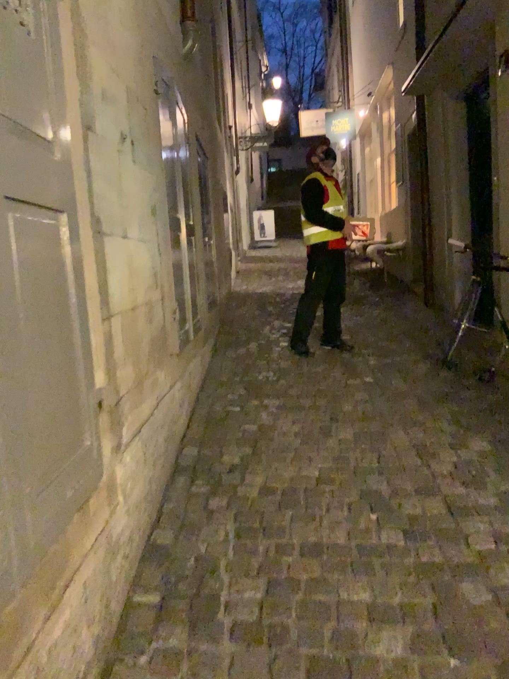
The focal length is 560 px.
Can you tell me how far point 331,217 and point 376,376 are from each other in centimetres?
142

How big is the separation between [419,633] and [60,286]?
1.40m

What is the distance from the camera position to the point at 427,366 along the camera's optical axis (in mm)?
4156

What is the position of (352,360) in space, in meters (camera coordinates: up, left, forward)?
(-0.23, -0.78, 4.45)

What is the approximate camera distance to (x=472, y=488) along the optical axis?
8.00ft

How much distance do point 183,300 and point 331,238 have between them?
5.50 ft

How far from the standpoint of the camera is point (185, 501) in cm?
240

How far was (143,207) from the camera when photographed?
2.54 m

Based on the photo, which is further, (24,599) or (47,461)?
(47,461)

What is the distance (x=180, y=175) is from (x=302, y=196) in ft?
4.36

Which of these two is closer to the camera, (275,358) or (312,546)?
(312,546)

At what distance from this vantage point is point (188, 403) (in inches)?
134

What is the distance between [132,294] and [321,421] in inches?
58.7

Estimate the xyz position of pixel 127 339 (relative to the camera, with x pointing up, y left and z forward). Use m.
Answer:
(-0.03, 0.48, 2.15)

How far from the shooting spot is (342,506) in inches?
92.2

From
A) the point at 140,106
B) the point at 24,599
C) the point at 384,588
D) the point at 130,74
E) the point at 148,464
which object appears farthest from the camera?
the point at 140,106

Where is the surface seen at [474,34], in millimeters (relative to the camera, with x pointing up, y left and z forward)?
(2251, -1674, 4273)

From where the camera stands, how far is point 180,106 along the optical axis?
3930 mm

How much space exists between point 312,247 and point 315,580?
128 inches

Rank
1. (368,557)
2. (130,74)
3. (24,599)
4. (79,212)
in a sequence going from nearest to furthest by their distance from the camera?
(24,599) < (79,212) < (368,557) < (130,74)

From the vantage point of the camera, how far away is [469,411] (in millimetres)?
3271

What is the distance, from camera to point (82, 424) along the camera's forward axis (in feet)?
4.99
